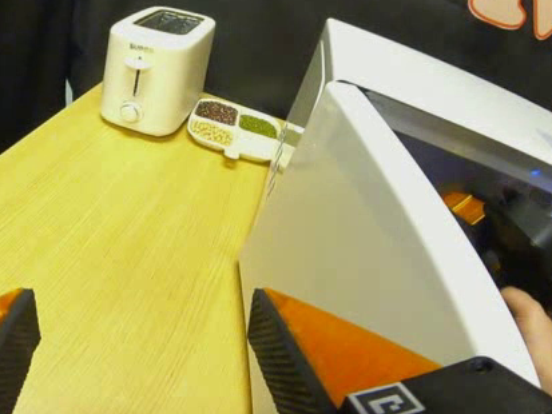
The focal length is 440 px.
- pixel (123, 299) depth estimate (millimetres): 376
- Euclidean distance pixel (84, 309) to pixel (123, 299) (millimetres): 39
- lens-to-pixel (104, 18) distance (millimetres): 659
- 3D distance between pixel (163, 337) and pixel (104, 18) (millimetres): 640
